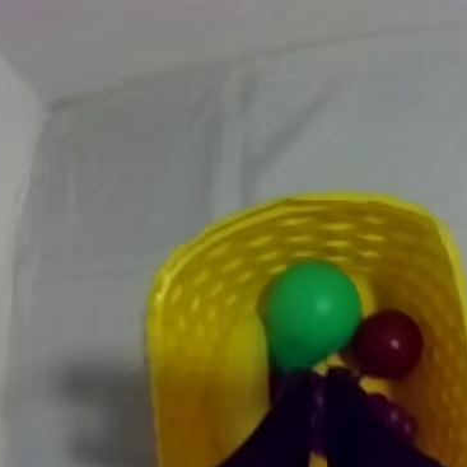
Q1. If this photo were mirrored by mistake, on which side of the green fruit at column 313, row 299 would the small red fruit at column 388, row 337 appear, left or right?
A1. left

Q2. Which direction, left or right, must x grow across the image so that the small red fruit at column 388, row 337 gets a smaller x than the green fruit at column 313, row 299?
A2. left

